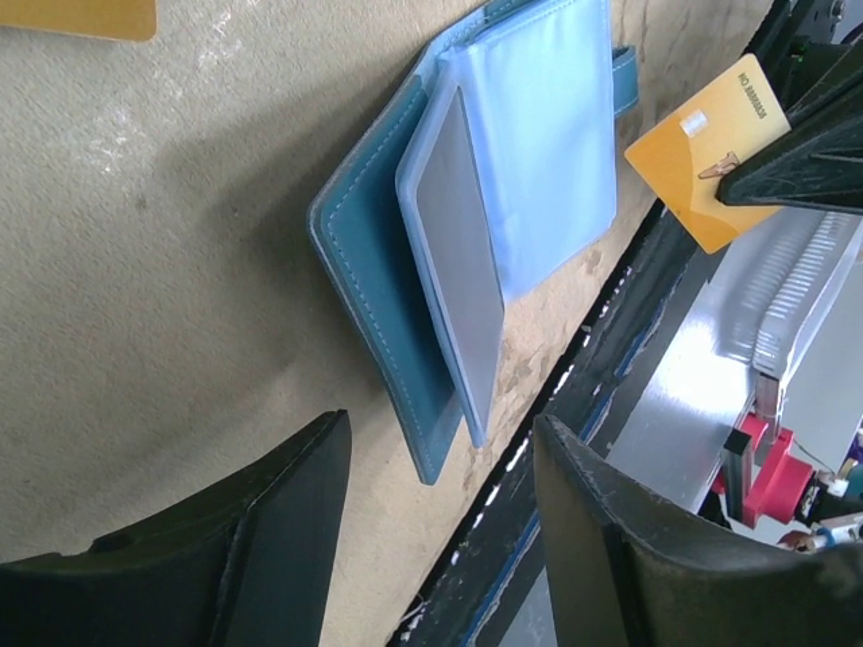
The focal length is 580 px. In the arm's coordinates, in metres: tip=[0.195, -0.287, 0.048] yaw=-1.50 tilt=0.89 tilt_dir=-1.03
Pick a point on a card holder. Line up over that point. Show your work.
Card holder: pixel (359, 236)
Spot straight below the gripper: (415, 410)
Error right in the image ≈ -0.014 m
Error up in the image ≈ 0.051 m
Image right, in the arm's axes = (cos(yaw), sin(yaw)) = (cos(-1.50), sin(-1.50)) = (0.071, -0.997)
Image up, in the arm's axes = (-sin(yaw), cos(yaw)) = (0.997, 0.071)
Move = error right × image right + error up × image up = -0.014 × (0.071, -0.997) + 0.051 × (0.997, 0.071) = (0.050, 0.018) m
Target = tip + move = (0.195, -0.287) + (0.050, 0.018) = (0.245, -0.269) m
Length of the move = √(0.050² + 0.018²) = 0.053 m
Lined up before the move (within 0.02 m)? 0.053 ≥ 0.02, so no
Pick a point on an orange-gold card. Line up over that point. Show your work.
Orange-gold card: pixel (728, 120)
Spot straight below the gripper: (415, 410)
Error right in the image ≈ 0.152 m
Error up in the image ≈ 0.060 m
Image right, in the arm's axes = (cos(yaw), sin(yaw)) = (cos(-1.50), sin(-1.50)) = (0.071, -0.997)
Image up, in the arm's axes = (-sin(yaw), cos(yaw)) = (0.997, 0.071)
Move = error right × image right + error up × image up = 0.152 × (0.071, -0.997) + 0.060 × (0.997, 0.071) = (0.071, -0.147) m
Target = tip + move = (0.195, -0.287) + (0.071, -0.147) = (0.266, -0.434) m
Length of the move = √(0.071² + (-0.147)²) = 0.163 m
Lined up before the move (within 0.02 m)? 0.163 ≥ 0.02, so no
